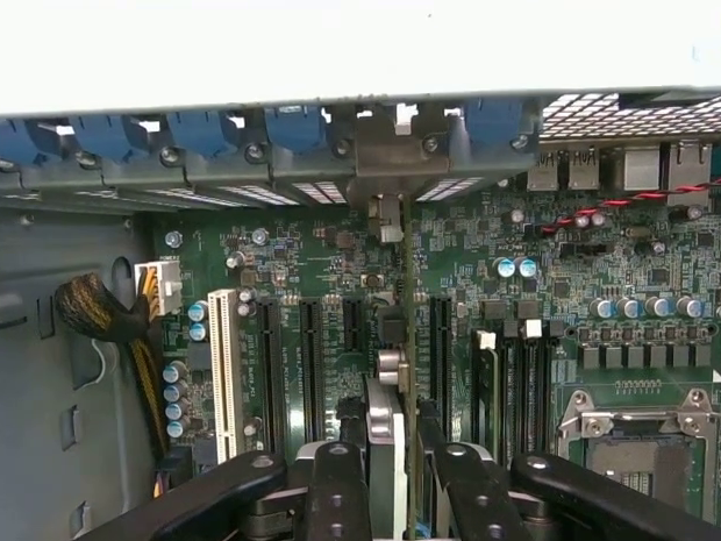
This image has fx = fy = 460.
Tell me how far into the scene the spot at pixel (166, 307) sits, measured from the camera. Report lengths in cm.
I'd estimate 20.1 cm.

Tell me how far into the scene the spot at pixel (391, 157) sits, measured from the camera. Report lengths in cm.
I'd estimate 10.7 cm.

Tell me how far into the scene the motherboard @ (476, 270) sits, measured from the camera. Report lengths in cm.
I'd estimate 21.6 cm.

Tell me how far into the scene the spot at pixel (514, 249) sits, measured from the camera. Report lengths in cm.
I'd estimate 21.5 cm.

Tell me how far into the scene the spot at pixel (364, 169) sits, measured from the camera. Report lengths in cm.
I'd estimate 10.7 cm.

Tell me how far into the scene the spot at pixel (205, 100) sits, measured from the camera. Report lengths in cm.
I'd estimate 6.6 cm.

